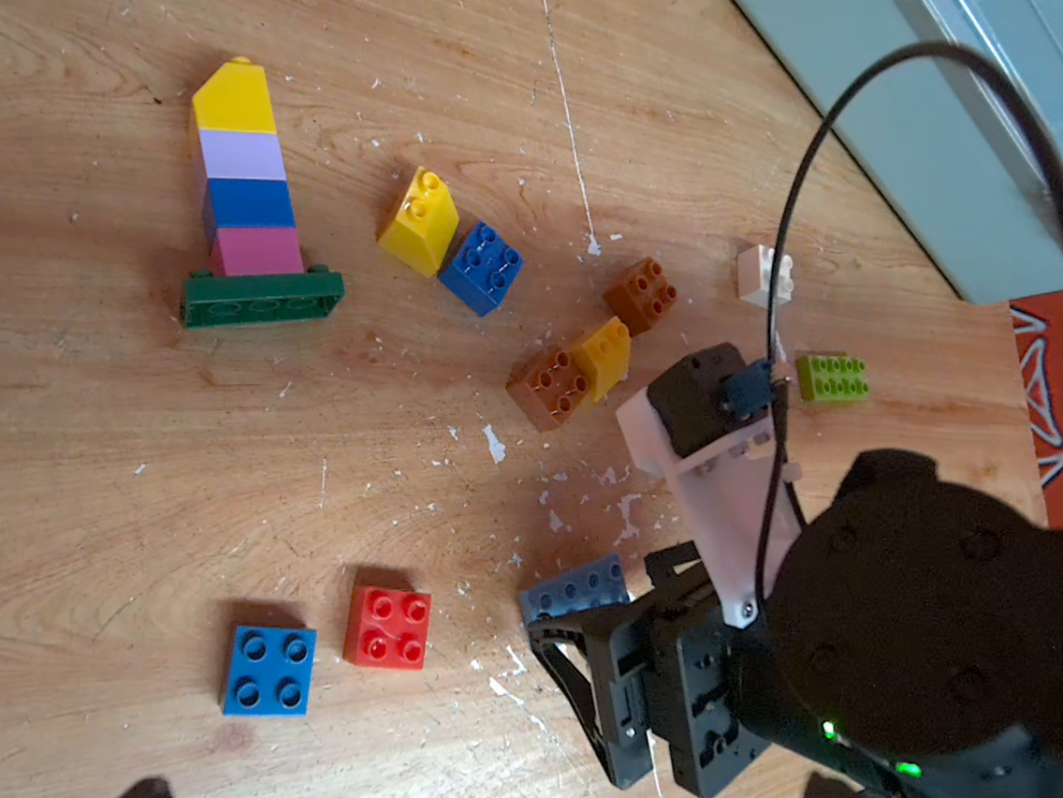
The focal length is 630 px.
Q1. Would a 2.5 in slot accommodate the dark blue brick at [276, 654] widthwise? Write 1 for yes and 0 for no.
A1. 1

